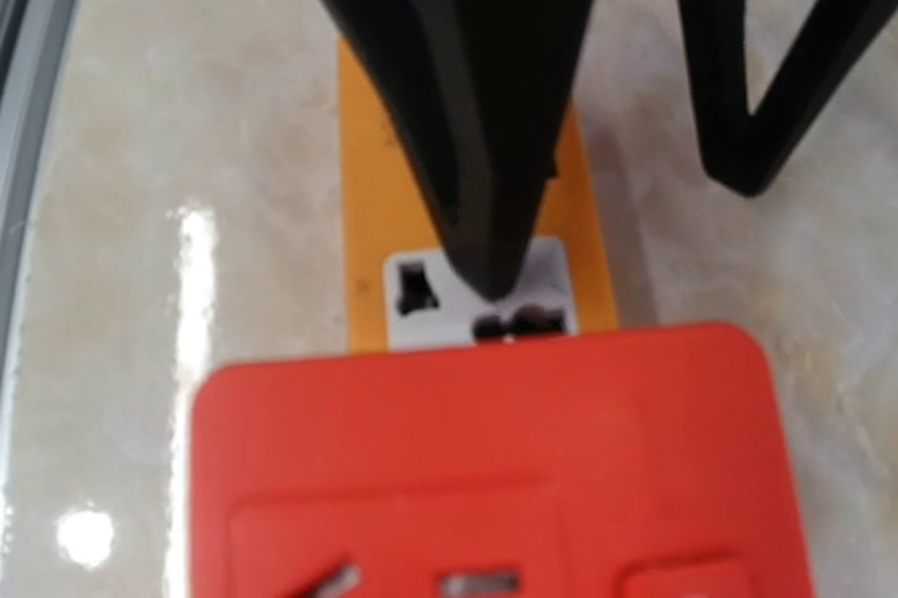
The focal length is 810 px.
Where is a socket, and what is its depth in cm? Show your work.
Pixel: (433, 312)
Endpoints: (386, 304), (571, 284)
Apparent size = √((571 - 386)² + (304 - 284)²) = 186 px
Real size ≈ 3.4 cm
Depth = focal length × real size / apparent size = 810 × 3.4 / 186 = 14.8 cm
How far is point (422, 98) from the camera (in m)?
0.130
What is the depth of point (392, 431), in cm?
7.4
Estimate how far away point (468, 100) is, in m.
0.097
